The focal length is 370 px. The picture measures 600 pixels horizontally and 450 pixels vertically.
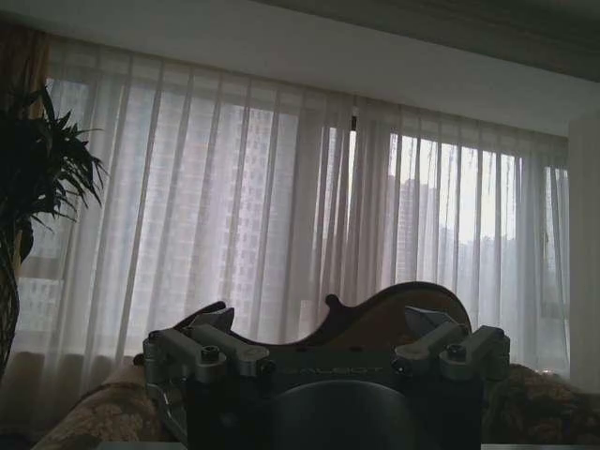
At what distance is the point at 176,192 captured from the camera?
2.23m

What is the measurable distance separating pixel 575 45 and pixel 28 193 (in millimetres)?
2644

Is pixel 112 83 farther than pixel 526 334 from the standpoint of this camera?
No

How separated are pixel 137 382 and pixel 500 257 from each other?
8.217ft

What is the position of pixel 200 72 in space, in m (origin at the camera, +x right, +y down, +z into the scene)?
(-0.648, -0.991, 2.338)

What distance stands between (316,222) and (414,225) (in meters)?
0.72

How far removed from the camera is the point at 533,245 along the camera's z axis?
277.8 centimetres

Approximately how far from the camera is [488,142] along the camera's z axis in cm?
279.6

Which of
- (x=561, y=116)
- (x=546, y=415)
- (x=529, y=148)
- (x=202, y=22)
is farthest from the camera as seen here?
(x=529, y=148)

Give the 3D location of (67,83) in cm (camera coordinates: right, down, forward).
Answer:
(-139.0, -85.7, 217.0)

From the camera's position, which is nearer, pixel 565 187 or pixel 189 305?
pixel 189 305

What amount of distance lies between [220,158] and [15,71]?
116.8 cm

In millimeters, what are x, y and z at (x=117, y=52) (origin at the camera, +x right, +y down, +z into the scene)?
(-1120, -1065, 2223)

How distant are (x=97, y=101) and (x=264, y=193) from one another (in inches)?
44.78

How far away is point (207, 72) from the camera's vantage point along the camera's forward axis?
7.702 ft

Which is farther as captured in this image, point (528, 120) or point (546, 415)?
point (528, 120)

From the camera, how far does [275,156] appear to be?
7.865ft

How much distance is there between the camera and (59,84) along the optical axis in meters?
2.16

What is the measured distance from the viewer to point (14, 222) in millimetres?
1438

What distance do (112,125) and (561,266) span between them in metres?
3.31

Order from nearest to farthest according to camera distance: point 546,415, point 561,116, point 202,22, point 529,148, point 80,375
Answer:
point 546,415
point 202,22
point 80,375
point 561,116
point 529,148

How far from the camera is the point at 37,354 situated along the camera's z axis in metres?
2.02

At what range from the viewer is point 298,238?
2373 millimetres
